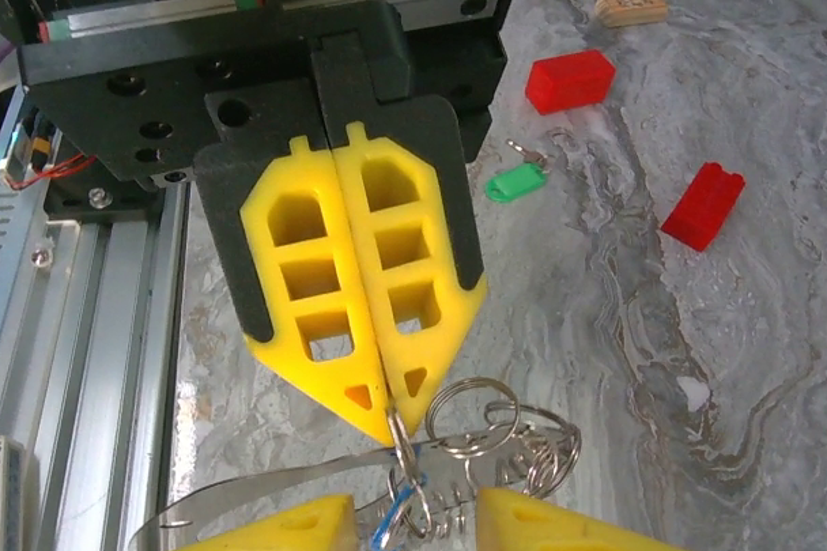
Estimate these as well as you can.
Euclidean distance, fingertips → the green key? [meters] Answer in a sentence.
The Euclidean distance from the gripper fingertips to the green key is 0.33 meters.

Euclidean distance, fingertips → the red block seen at [567, 80]? [meters] Answer in a sentence.
The Euclidean distance from the gripper fingertips to the red block seen at [567, 80] is 0.39 meters.

